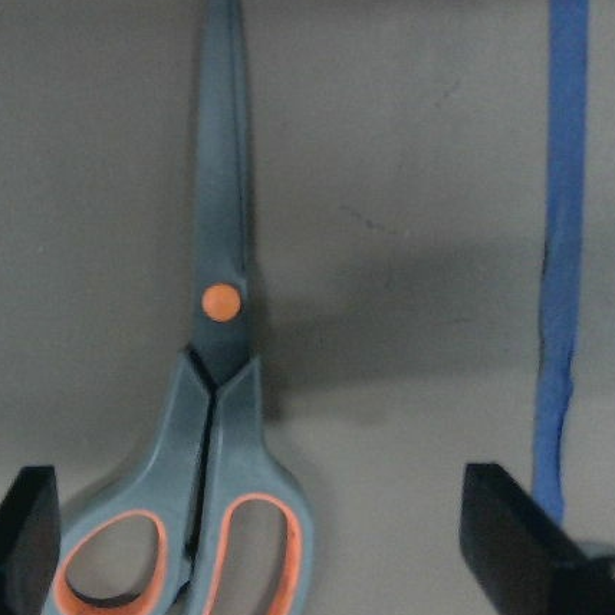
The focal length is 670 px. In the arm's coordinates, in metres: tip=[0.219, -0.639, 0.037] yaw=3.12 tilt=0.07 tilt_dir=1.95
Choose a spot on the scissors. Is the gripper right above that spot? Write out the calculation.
Scissors: at (207, 457)
Going straight down, the gripper lands at: (252, 426)
Gap right in the image ~ -0.012 m
Gap up in the image ~ -0.010 m
Image right, in the arm's axes = (cos(yaw), sin(yaw)) = (cos(3.12), sin(3.12)) = (-1.000, 0.022)
Image up, in the arm's axes = (-sin(yaw), cos(yaw)) = (-0.022, -1.000)
Move = gap right * image right + gap up * image up = -0.012 * (-1.000, 0.022) + (-0.010) * (-0.022, -1.000) = (0.012, 0.010) m
Target = tip + move = (0.219, -0.639) + (0.012, 0.010) = (0.231, -0.629) m
Distance to move = sqrt(0.012**2 + 0.010**2) = 0.016 m
Lined up (within 0.02 m)? 0.016 < 0.02, so yes
